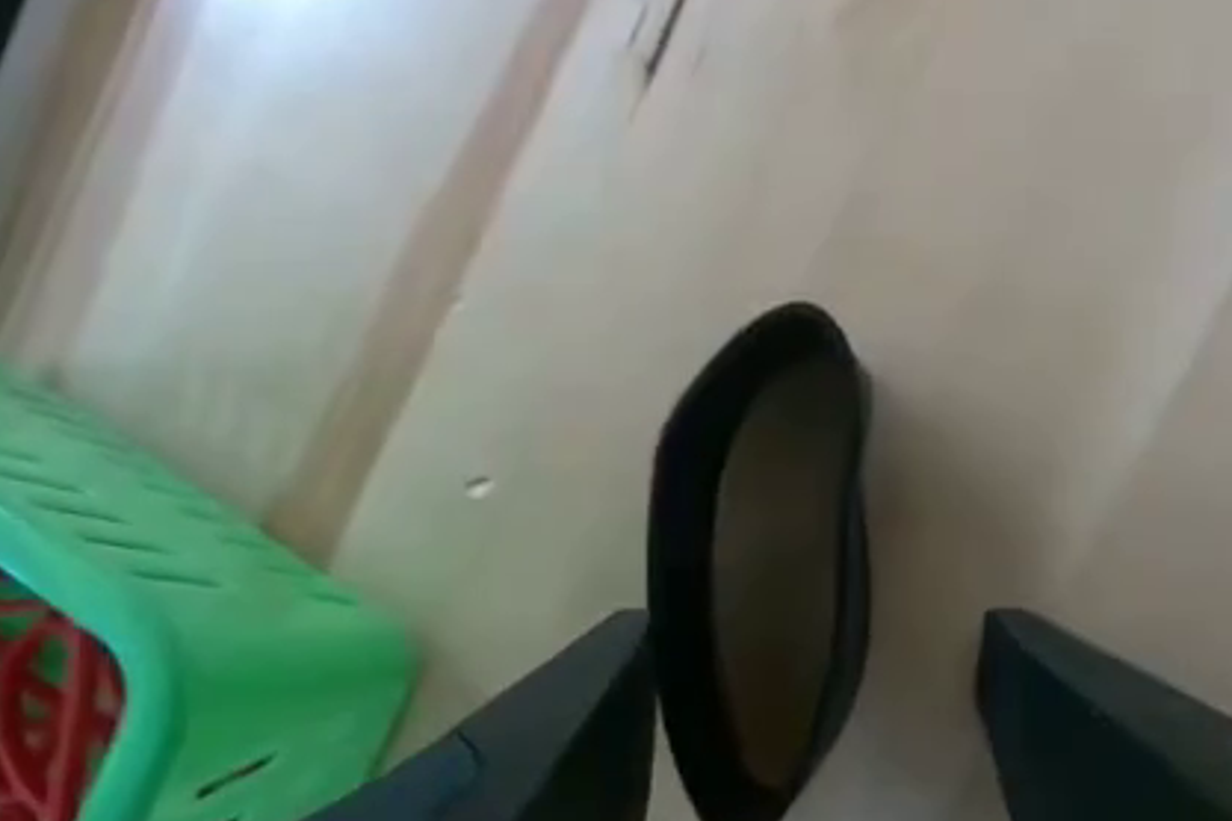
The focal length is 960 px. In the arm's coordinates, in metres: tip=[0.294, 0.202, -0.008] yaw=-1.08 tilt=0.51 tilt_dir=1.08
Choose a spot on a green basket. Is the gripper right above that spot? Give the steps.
Green basket: pixel (264, 668)
Where the gripper would land: (836, 657)
Gap right in the image ~ -0.047 m
Gap up in the image ~ 0.001 m
Image right, in the arm's axes = (cos(yaw), sin(yaw)) = (cos(-1.08), sin(-1.08)) = (0.471, -0.882)
Image up, in the arm's axes = (-sin(yaw), cos(yaw)) = (0.882, 0.471)
Move = gap right * image right + gap up * image up = -0.047 * (0.471, -0.882) + 0.001 * (0.882, 0.471) = (-0.021, 0.042) m
Target = tip + move = (0.294, 0.202) + (-0.021, 0.042) = (0.273, 0.244) m
Distance to move = sqrt((-0.021)**2 + 0.042**2) = 0.047 m
Lined up (within 0.02 m)? 0.047 >= 0.02, so no
